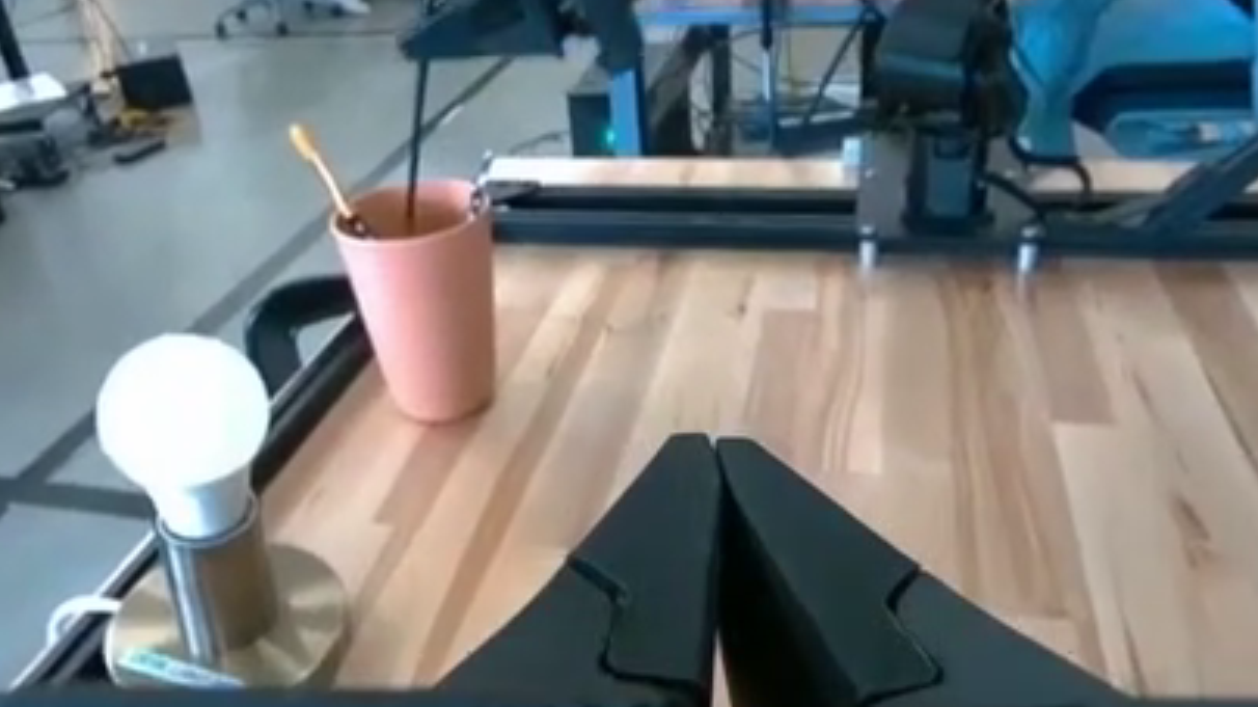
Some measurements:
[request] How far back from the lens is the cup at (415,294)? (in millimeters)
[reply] The z-distance from the camera to the cup at (415,294) is 530 mm.
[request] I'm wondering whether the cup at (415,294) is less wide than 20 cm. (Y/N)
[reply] Y.
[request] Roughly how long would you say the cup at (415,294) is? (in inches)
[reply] Measured end to end, the cup at (415,294) is approximately 5.3 in.
